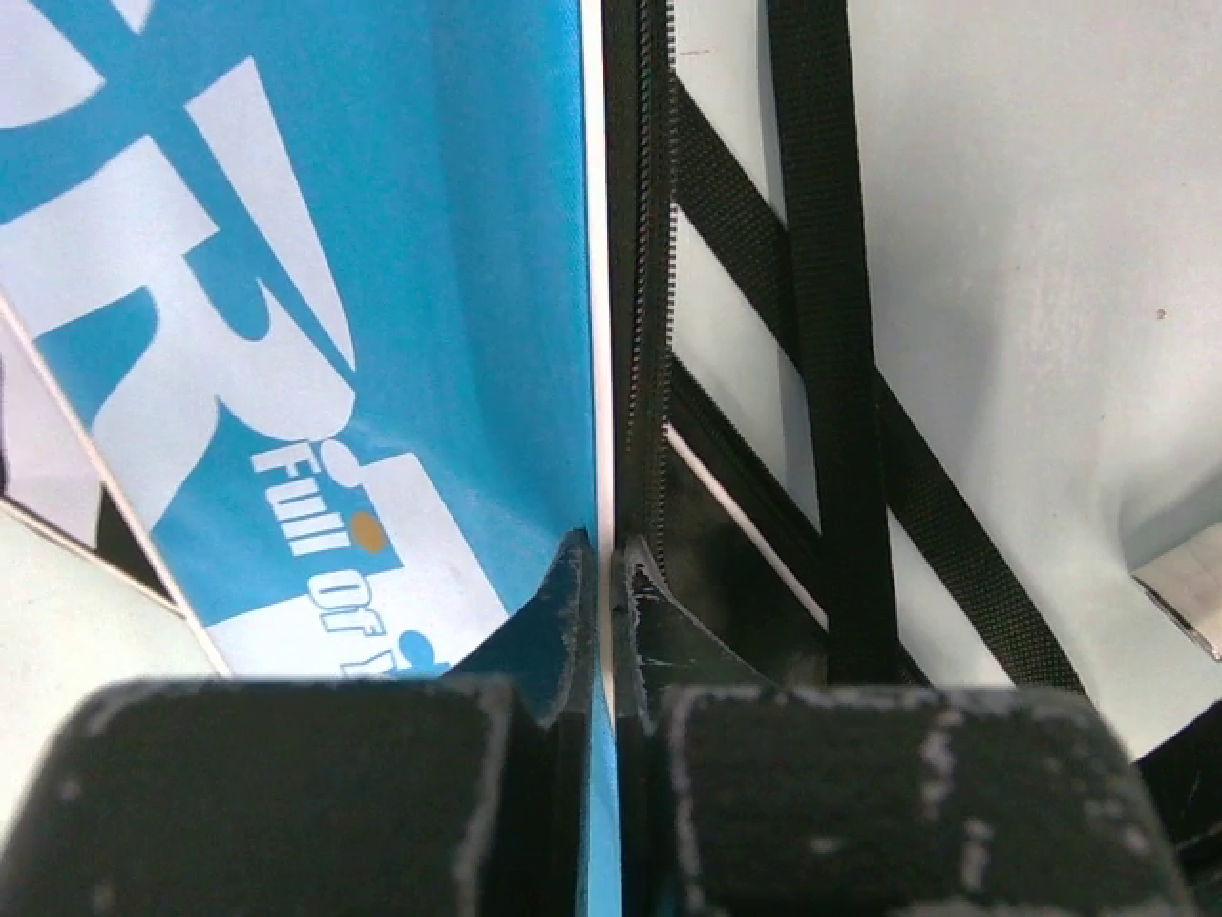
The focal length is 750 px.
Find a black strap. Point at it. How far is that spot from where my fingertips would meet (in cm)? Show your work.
Where the fingertips would meet: pixel (608, 553), depth ≈ 14.9 cm
Black strap: pixel (829, 297), depth ≈ 20.3 cm
Ahead = object depth − fingertip depth = 20.3 − 14.9 = 5.4 cm
Right of the fingertips ≈ 6.0 cm
Down from the fingertips ≈ -6.3 cm
Total distance = √(ahead² + right² + down²) = √(5.4² + 6.0² + (-6.3)²) = 10.2 cm
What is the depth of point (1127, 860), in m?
0.030
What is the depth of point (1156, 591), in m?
0.205
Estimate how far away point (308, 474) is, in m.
0.197
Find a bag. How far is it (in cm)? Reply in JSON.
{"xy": [948, 501], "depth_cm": 21.8}
